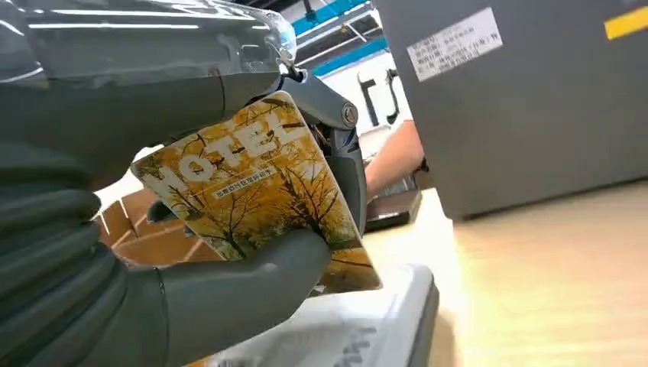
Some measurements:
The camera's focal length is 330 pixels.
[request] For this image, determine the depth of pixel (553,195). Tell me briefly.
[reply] Close to 0.277 m.
